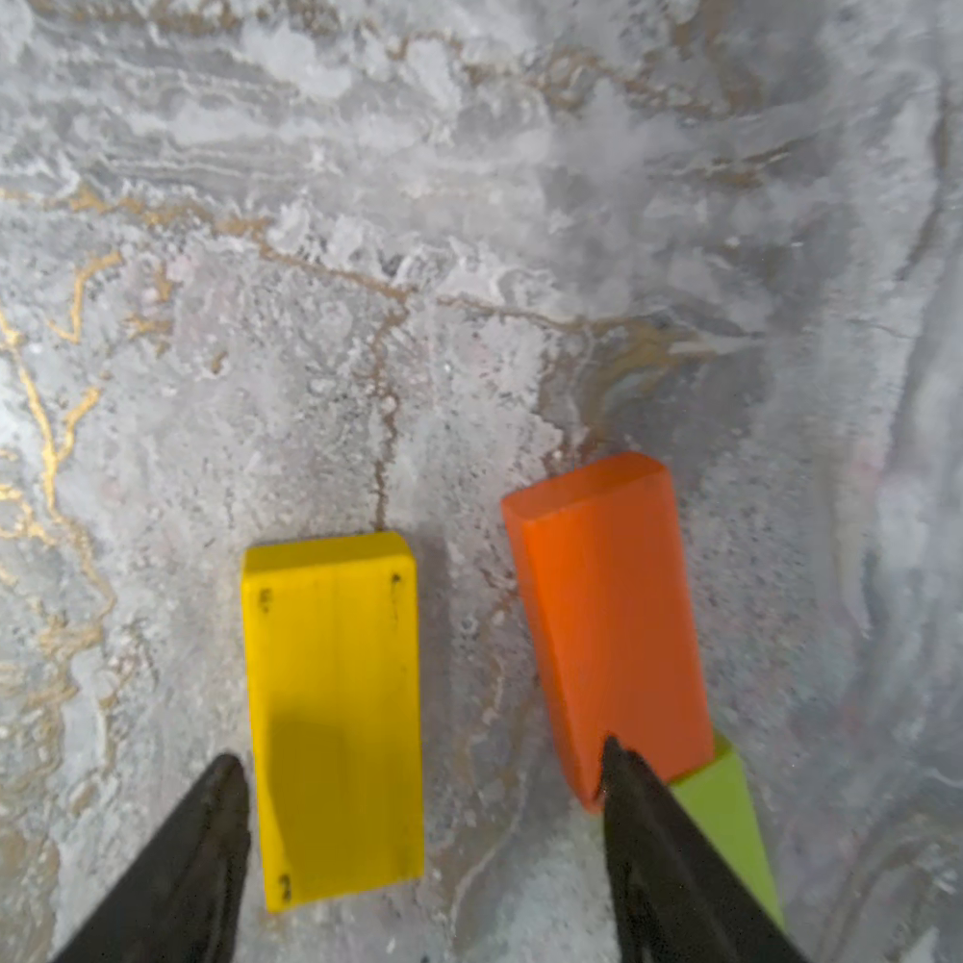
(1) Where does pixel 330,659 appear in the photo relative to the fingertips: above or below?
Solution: above
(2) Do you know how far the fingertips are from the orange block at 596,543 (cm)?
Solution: 5 cm
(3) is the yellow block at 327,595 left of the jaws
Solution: yes
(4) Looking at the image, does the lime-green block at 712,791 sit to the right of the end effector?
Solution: yes
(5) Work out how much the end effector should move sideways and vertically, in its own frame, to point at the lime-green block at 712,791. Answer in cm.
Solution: right by 6 cm and down by 3 cm
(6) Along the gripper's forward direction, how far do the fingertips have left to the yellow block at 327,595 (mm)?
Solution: 21 mm
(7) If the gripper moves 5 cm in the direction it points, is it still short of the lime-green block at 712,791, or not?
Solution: no
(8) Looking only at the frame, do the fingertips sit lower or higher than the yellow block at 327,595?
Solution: lower
